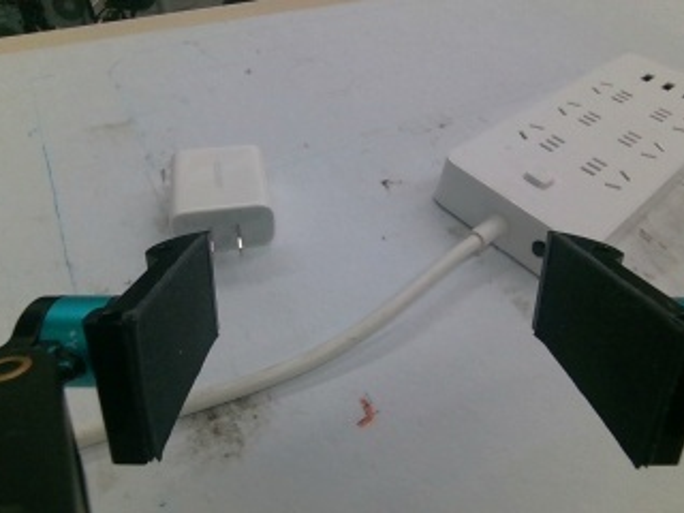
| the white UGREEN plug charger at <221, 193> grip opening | 0.043 metres. |
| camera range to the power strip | 0.235 metres. |
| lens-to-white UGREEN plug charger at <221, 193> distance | 0.209 metres. |
